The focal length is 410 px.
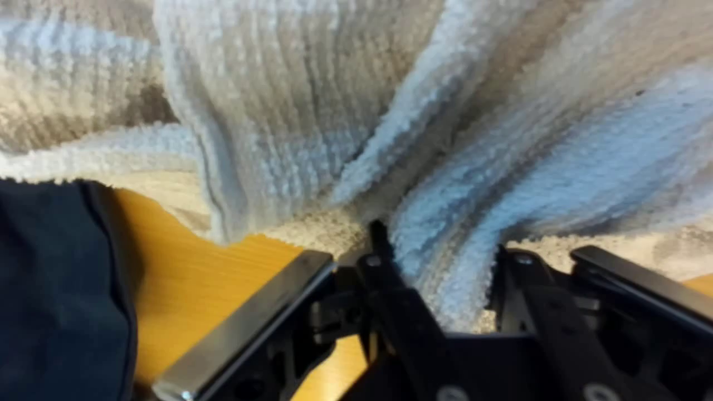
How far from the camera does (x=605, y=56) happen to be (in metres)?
0.116

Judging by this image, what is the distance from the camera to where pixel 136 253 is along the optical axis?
0.175m

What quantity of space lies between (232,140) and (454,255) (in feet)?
0.254

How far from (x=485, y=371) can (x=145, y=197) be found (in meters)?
0.136

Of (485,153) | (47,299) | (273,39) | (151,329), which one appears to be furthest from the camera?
(151,329)

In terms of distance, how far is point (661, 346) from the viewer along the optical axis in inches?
4.05

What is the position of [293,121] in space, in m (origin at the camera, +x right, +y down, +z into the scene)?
(-0.018, -0.023, 0.117)

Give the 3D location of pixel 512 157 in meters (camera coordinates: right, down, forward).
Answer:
(0.048, -0.013, 0.125)

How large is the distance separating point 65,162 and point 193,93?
0.041m

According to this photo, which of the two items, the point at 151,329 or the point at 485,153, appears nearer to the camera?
the point at 485,153

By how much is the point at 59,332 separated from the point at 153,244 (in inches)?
2.05

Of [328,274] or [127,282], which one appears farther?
[127,282]

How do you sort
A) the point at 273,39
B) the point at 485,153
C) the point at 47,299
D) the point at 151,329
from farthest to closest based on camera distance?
the point at 151,329 > the point at 47,299 > the point at 485,153 > the point at 273,39

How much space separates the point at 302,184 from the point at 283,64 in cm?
3.6

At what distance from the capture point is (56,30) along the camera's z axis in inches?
4.07

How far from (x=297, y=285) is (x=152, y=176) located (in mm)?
54

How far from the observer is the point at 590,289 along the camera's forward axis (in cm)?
11.9

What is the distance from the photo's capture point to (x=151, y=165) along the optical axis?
116 mm

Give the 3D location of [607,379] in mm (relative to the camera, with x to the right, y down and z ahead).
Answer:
(45, 32, 73)

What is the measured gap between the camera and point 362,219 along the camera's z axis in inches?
5.68

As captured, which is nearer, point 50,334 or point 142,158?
point 142,158

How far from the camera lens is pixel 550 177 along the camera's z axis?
12.5 centimetres

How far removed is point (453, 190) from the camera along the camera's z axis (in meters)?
0.128
